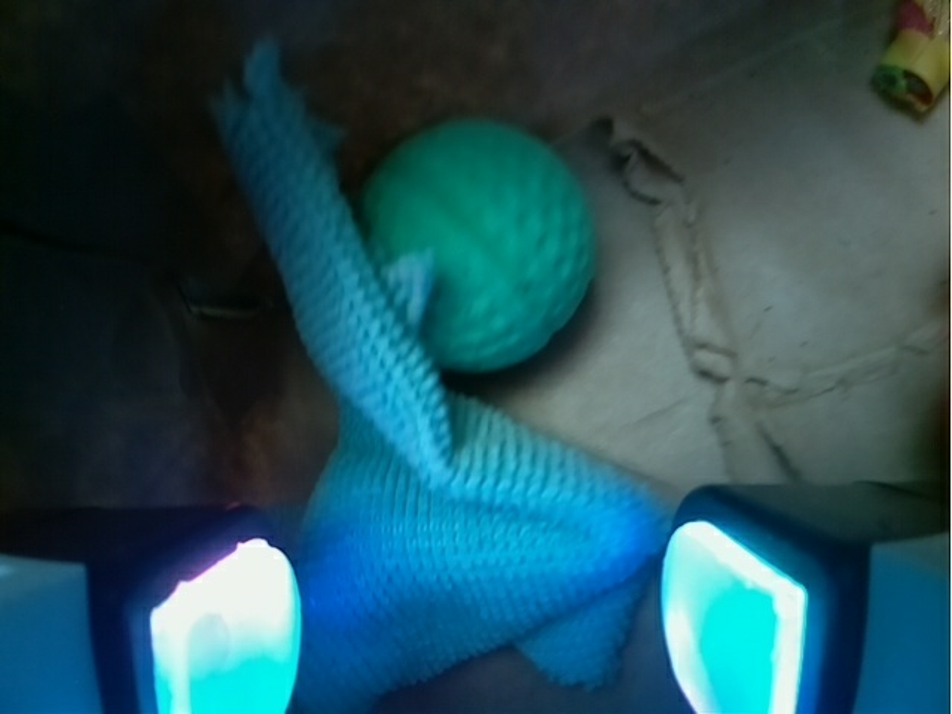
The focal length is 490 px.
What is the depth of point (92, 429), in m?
0.078
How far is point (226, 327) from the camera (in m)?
0.111
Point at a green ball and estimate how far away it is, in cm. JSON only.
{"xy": [473, 194], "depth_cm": 7.5}
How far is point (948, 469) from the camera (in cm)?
7.4
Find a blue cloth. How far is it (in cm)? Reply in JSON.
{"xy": [464, 536], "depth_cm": 7.2}
